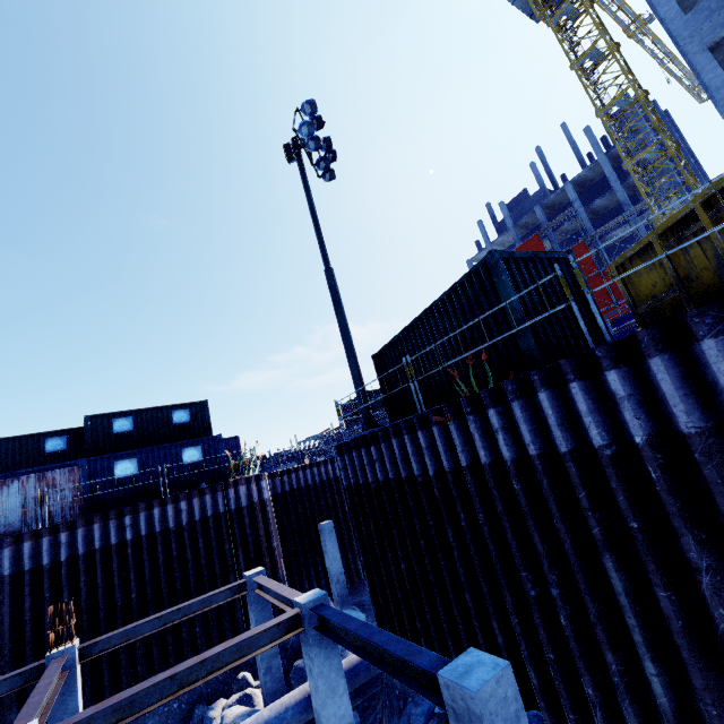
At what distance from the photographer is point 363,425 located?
11320 millimetres

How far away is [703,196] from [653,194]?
95.9 feet

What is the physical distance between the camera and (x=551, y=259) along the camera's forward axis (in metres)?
7.87

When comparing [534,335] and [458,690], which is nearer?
[458,690]

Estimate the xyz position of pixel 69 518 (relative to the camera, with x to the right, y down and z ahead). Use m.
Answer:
(-12.48, 6.69, 15.45)

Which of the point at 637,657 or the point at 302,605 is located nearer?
the point at 637,657

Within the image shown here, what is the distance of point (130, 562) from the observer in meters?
14.0

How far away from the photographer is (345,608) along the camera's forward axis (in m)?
17.7

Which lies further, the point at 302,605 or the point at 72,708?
the point at 72,708

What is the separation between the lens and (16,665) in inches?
466

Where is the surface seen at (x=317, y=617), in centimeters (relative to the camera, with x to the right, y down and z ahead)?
(-97, 553, 785)

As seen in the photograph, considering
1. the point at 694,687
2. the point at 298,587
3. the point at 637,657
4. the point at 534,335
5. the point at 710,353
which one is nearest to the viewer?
the point at 710,353

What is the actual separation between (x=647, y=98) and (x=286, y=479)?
37917mm

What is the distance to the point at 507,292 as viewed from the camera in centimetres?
694

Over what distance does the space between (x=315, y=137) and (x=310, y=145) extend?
48 cm

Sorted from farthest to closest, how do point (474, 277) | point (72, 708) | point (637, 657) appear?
point (72, 708) → point (474, 277) → point (637, 657)

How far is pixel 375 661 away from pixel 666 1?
26458mm

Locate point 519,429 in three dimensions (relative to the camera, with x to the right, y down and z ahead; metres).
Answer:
(2.57, 1.10, 5.90)

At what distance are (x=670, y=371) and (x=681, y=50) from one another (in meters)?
20.6

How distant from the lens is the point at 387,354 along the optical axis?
11.5 metres

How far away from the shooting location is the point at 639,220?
123 feet

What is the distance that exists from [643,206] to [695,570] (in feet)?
144

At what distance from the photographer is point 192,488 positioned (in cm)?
1814
